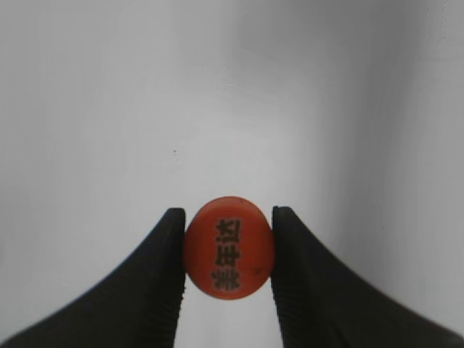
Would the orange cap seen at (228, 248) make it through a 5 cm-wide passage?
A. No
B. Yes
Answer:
B
